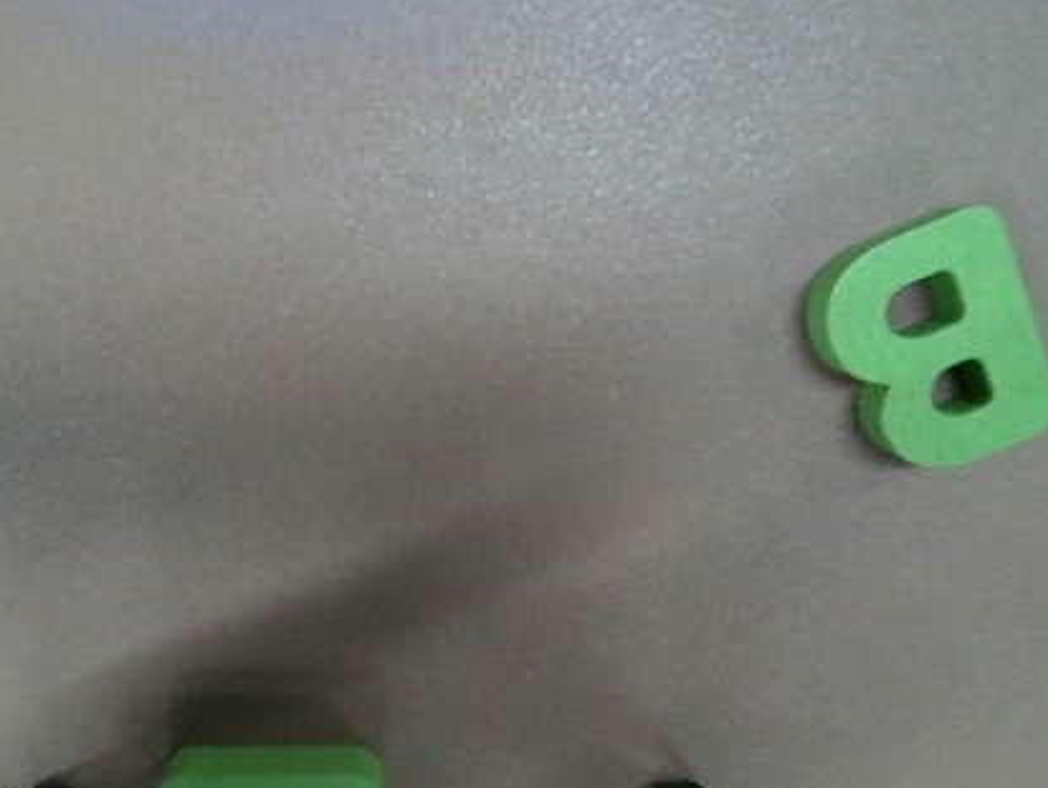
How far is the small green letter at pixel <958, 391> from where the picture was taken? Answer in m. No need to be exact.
About 0.13 meters.

